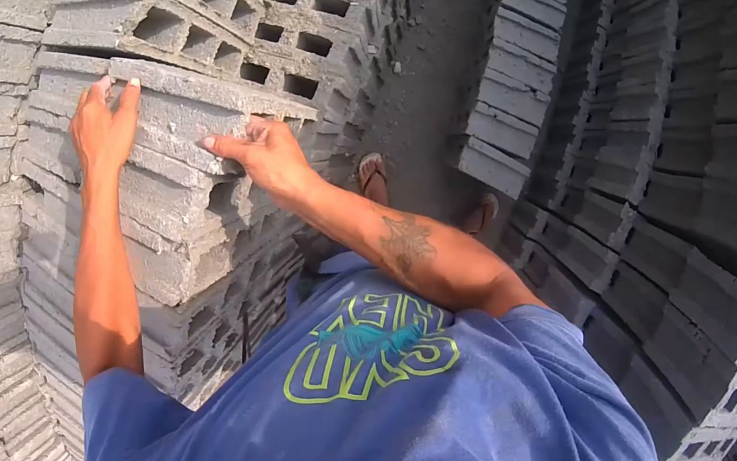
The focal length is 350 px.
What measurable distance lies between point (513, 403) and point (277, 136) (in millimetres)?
319

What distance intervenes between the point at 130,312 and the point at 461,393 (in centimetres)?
33.4

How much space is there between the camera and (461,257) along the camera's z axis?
1.099 ft

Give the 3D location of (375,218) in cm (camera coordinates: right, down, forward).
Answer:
(0.7, -1.2, 35.2)

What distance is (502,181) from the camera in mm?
896

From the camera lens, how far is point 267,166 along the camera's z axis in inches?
13.12

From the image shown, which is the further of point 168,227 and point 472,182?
point 472,182

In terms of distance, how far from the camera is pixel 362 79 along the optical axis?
0.871 meters

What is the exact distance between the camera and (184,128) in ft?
1.150

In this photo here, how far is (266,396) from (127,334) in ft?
0.704

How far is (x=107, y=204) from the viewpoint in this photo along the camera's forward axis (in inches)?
11.46

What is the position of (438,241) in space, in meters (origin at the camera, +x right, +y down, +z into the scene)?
(0.070, 0.011, 0.345)

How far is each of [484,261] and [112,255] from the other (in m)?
0.381

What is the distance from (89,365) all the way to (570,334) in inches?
18.04

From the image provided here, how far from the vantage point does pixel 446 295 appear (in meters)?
0.346

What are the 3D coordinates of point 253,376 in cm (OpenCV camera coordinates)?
(-7.9, 10.4, 22.6)

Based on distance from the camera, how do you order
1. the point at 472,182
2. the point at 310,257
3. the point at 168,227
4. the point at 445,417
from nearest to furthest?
1. the point at 445,417
2. the point at 168,227
3. the point at 310,257
4. the point at 472,182

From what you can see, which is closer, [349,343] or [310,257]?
[349,343]

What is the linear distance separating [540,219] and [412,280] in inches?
33.37

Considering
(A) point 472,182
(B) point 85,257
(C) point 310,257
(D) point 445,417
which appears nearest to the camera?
(D) point 445,417

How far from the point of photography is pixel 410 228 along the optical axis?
0.349 m

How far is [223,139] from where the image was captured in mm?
338

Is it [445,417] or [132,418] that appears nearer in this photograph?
[445,417]
